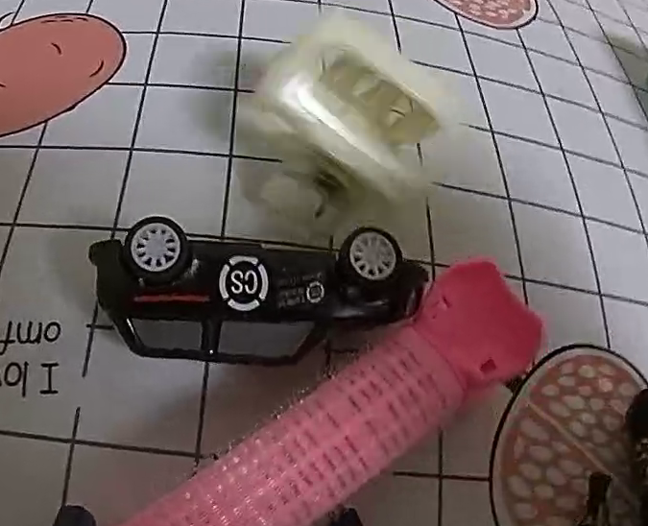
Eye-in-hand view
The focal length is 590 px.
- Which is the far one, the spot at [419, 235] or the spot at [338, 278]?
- the spot at [419, 235]
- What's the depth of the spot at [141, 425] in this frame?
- around 12.7 centimeters
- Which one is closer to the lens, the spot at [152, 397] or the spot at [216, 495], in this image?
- the spot at [216, 495]
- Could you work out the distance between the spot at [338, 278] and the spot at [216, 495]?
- around 5.0 centimeters
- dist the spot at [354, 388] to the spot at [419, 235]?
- around 6.6 centimeters
